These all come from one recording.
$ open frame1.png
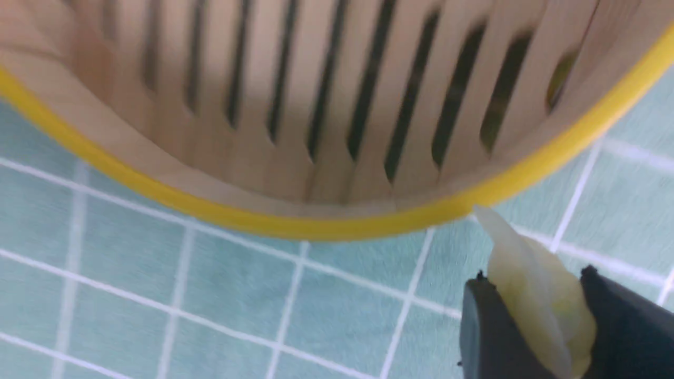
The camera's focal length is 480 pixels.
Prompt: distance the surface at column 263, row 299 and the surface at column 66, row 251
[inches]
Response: 3.6

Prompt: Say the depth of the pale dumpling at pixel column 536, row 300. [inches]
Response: 4.1

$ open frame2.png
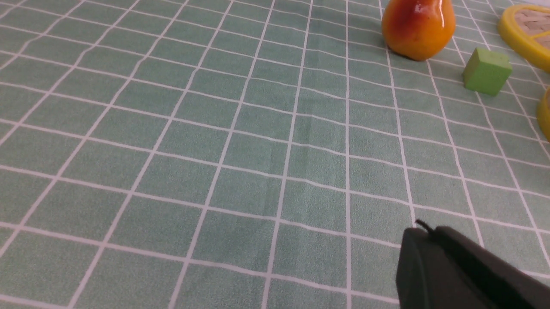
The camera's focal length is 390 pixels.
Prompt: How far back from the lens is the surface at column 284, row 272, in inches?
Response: 8.9

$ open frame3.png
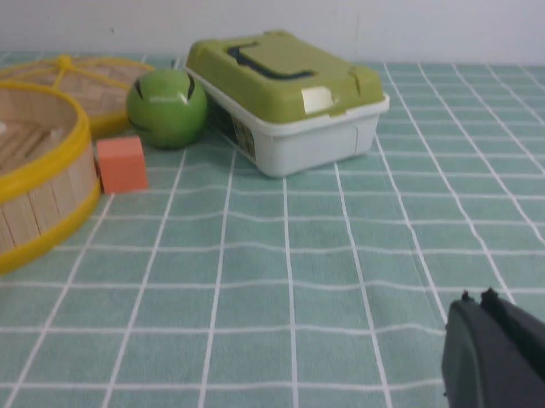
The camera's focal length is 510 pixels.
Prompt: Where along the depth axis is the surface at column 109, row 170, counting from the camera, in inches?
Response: 16.4

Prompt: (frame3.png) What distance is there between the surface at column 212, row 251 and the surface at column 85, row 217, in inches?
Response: 4.2

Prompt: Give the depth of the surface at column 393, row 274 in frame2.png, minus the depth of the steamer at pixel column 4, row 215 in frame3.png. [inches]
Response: -3.5

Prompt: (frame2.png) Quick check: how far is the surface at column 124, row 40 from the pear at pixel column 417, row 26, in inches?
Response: 11.6

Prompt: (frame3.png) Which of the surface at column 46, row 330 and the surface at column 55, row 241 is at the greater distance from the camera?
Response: surface at column 55, row 241

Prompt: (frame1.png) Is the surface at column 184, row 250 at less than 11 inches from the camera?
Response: yes

